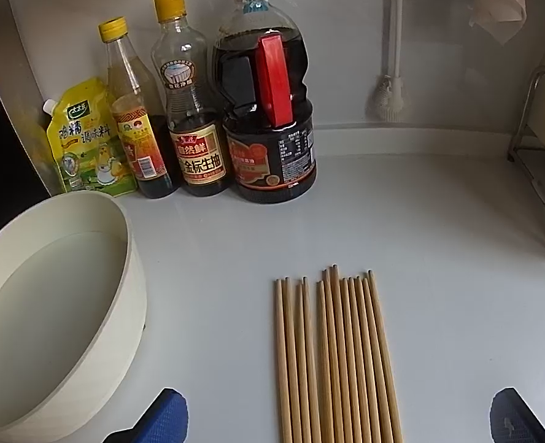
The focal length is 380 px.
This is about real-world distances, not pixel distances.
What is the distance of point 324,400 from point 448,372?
106 millimetres

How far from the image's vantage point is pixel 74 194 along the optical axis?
1.319 ft

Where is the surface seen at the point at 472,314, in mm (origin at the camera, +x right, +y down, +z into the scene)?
(180, 80, 299)

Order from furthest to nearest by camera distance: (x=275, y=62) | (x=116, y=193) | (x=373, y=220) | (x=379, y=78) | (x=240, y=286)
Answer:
(x=116, y=193)
(x=379, y=78)
(x=373, y=220)
(x=240, y=286)
(x=275, y=62)

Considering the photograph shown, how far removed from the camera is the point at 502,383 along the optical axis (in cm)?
24.5

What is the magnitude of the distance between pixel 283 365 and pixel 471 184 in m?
0.329

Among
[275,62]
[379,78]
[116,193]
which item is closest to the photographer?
[275,62]

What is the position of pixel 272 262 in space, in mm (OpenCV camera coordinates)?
(0, 42, 380)

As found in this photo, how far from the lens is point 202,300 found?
359mm

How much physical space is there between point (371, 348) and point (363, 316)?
3.3 cm

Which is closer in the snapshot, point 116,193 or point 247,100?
point 247,100

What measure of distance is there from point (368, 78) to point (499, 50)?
0.174 metres

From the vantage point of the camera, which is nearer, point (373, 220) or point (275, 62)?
point (275, 62)

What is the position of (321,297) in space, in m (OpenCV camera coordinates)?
(0.044, 0.069, 0.335)

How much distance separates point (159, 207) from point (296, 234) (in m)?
0.195

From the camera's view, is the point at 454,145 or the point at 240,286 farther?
the point at 454,145

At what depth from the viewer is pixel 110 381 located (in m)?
0.280

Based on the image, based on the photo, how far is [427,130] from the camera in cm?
46.5

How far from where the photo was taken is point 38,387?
0.285 metres

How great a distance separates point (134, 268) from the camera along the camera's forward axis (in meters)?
0.316

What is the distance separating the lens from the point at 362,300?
0.326 metres

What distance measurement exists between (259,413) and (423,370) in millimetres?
138

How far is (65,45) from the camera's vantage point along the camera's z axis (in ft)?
1.357
